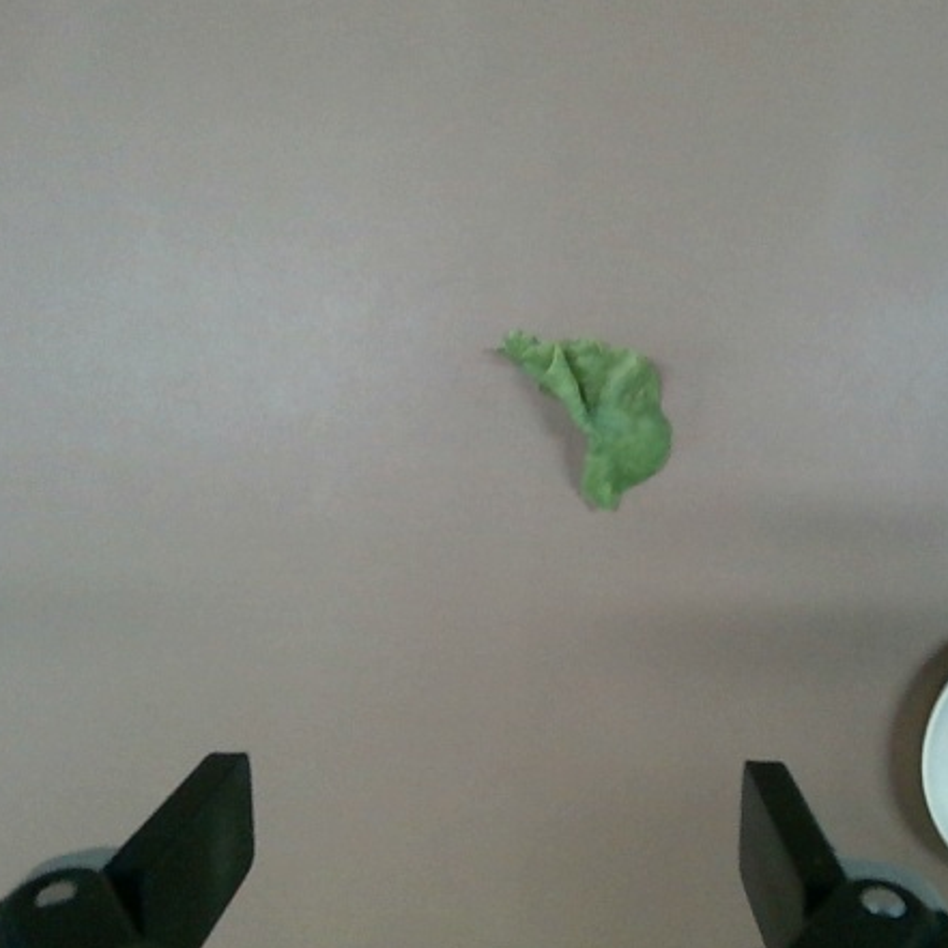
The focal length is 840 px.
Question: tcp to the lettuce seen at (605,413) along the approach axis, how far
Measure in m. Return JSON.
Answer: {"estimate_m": 0.375}

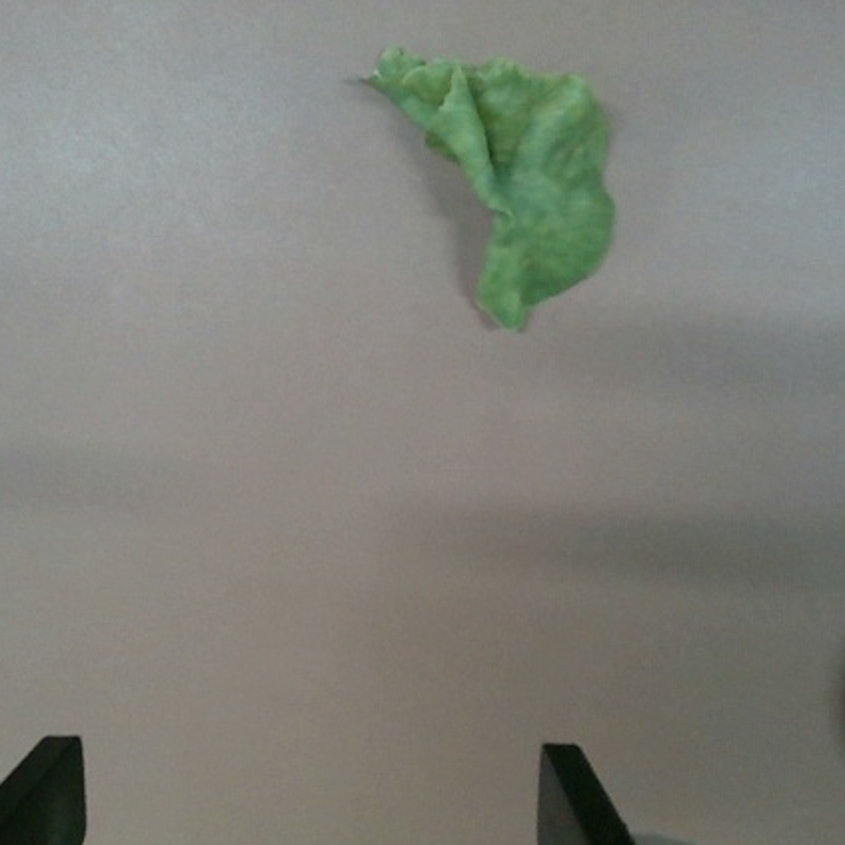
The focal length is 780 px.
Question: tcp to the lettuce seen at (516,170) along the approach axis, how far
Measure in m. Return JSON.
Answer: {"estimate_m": 0.177}

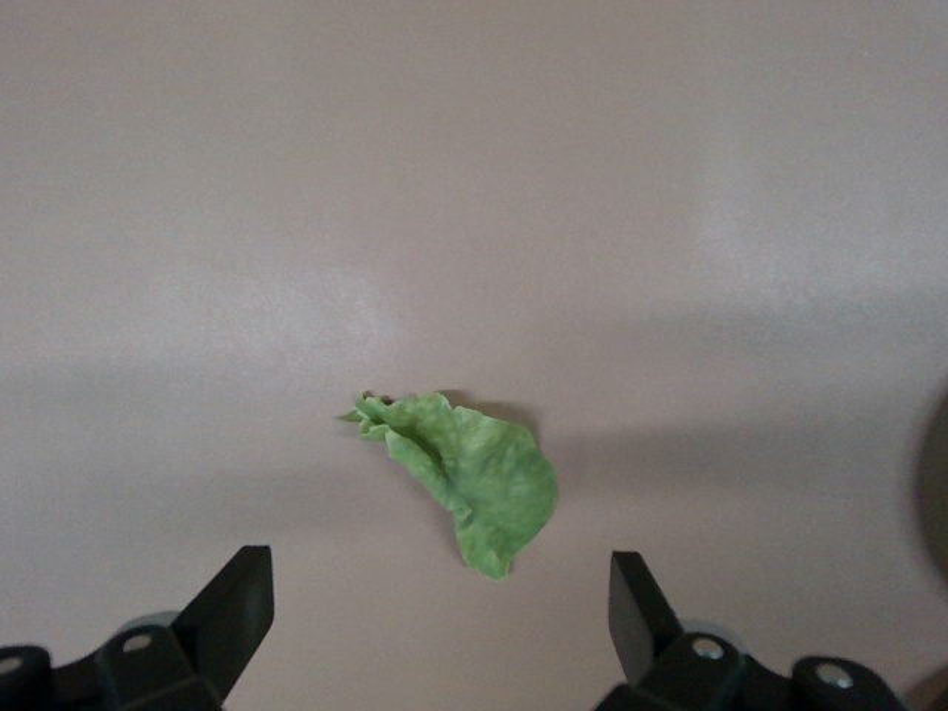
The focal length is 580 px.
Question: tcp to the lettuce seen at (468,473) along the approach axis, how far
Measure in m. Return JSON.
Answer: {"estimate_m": 0.153}

